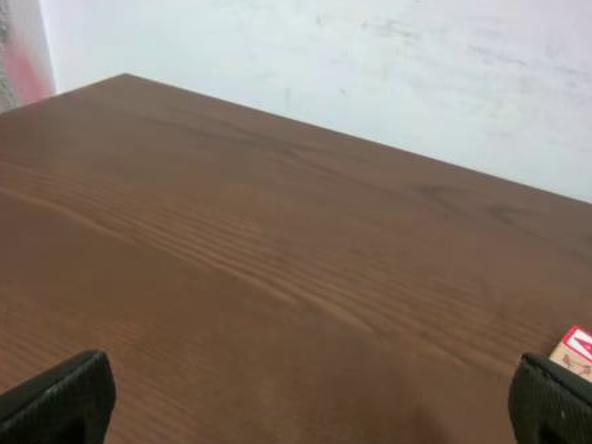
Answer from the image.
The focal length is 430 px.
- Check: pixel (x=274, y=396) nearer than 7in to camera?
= Nope
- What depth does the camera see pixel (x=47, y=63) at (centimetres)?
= 81.8
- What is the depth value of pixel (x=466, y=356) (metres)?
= 0.318
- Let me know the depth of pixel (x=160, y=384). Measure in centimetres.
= 27.2
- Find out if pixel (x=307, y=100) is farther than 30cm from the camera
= Yep
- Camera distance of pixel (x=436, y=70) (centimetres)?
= 58.0
